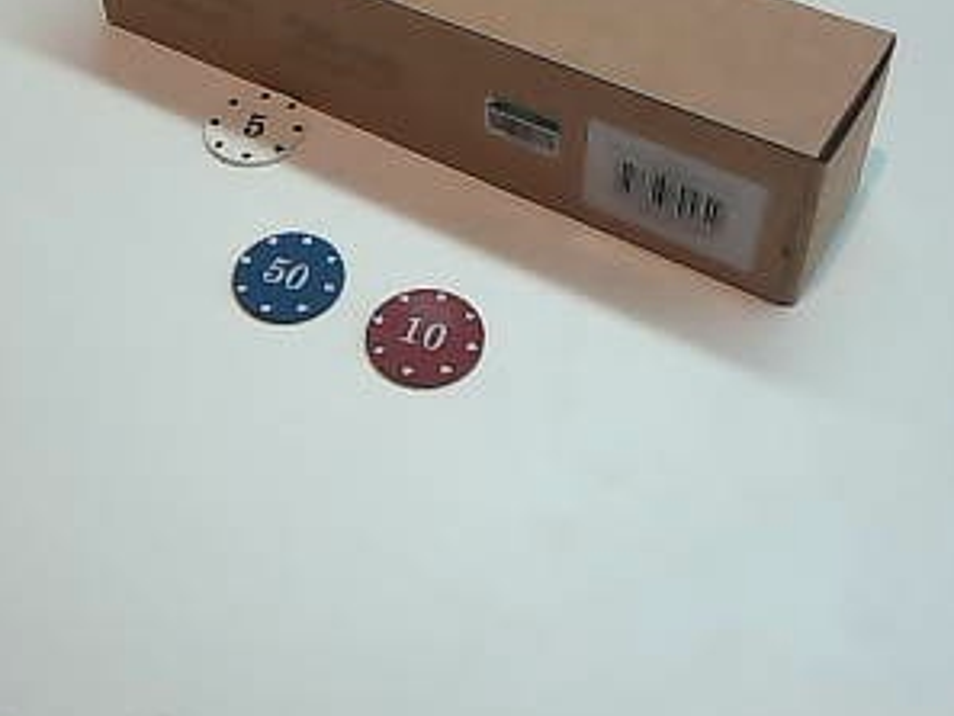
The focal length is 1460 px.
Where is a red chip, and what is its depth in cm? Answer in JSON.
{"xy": [428, 338], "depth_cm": 47.4}
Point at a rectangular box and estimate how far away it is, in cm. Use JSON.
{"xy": [502, 36], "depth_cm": 47.2}
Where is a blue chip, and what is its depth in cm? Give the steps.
Location: (284, 277)
Opposite edges: (232, 277), (345, 277)
Apparent size = 345 - 232 = 113 px
Real size: about 3.9 cm
Depth = focal length * real size / apparent size = 1460 * 3.9 / 113 = 50.4 cm
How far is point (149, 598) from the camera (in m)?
0.422
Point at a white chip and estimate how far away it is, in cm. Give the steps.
Location: (255, 130)
Opposite edges: (203, 128), (303, 128)
Apparent size = 303 - 203 = 100 px
Real size: about 3.8 cm
Depth = focal length * real size / apparent size = 1460 * 3.8 / 100 = 55.5 cm
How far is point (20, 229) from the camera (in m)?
0.525
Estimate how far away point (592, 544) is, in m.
0.421
